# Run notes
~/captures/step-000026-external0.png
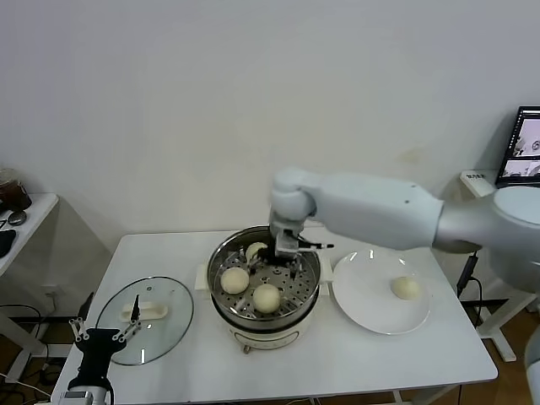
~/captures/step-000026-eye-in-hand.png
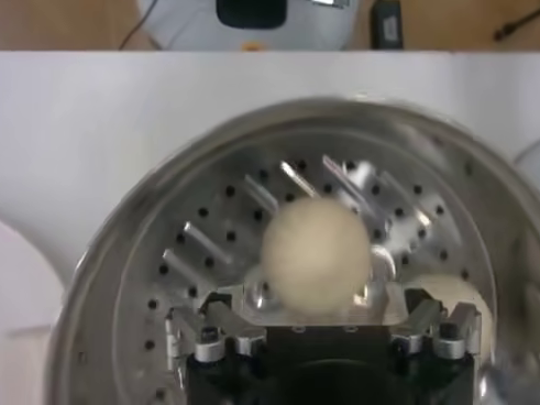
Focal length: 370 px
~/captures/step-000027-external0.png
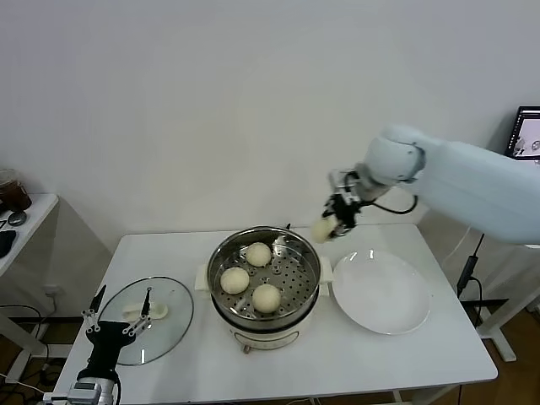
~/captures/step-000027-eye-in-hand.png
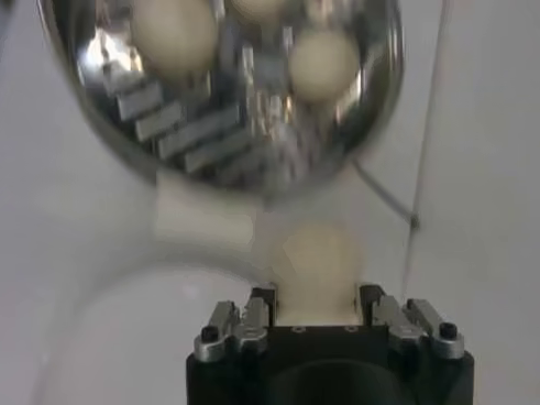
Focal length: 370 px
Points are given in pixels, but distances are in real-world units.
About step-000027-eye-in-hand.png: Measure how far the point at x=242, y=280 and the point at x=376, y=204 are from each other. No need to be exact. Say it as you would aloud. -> Twenty-three centimetres
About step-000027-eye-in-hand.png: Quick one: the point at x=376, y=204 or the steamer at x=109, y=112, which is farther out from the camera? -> The point at x=376, y=204
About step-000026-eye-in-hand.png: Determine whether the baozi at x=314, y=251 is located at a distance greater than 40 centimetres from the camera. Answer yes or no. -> No
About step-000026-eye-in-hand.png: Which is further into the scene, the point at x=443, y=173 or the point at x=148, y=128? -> The point at x=148, y=128
